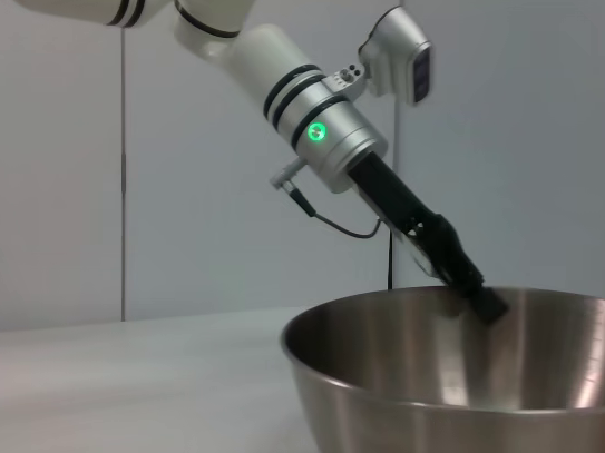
Operator: How far does the camera sit from the point at 575,266?
(a) 343 mm
(b) 734 mm
Robot: b
Operator: How far does the camera sit from the point at 302,175?
(a) 953 mm
(b) 1939 mm
Robot: a
Operator: How far does the camera sit from the point at 504,72?
(a) 816 mm
(b) 462 mm
Robot: a
Operator: How far does the camera sit from the point at 18,425?
(a) 254 mm
(b) 482 mm
Robot: b
